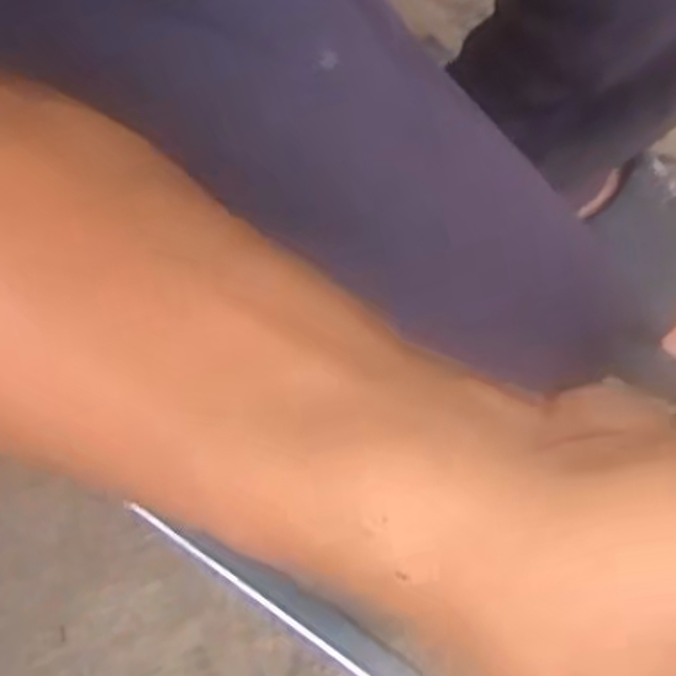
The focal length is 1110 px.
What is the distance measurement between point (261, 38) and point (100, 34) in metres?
0.052

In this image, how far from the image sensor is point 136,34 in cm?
34.4

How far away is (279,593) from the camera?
578 millimetres

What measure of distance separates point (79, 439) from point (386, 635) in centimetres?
38.7

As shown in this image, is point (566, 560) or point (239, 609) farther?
point (239, 609)

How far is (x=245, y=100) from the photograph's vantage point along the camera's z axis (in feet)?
1.139

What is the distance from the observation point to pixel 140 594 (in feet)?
1.865

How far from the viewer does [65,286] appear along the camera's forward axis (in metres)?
0.221

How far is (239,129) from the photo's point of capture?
34.2 centimetres

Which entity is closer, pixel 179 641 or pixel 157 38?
pixel 157 38

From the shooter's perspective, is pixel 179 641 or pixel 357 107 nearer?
pixel 357 107

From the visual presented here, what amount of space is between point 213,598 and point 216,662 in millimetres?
32

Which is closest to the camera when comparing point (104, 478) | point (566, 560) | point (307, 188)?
point (566, 560)

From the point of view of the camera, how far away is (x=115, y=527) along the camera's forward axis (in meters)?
0.584

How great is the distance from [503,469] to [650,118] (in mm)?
372

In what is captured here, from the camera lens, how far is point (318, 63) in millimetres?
359

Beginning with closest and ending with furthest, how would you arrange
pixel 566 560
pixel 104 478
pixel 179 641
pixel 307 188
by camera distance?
pixel 566 560 → pixel 104 478 → pixel 307 188 → pixel 179 641

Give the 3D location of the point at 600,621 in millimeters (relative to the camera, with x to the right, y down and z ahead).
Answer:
(37, 40, 163)

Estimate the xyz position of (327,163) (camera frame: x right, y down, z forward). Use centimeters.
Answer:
(-0.4, -5.5, 34.4)

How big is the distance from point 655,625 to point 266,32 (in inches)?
9.94

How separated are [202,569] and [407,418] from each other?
417 mm

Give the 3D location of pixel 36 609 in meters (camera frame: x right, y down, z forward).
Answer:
(-0.150, 0.134, 0.555)

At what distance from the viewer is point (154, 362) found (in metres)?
0.211
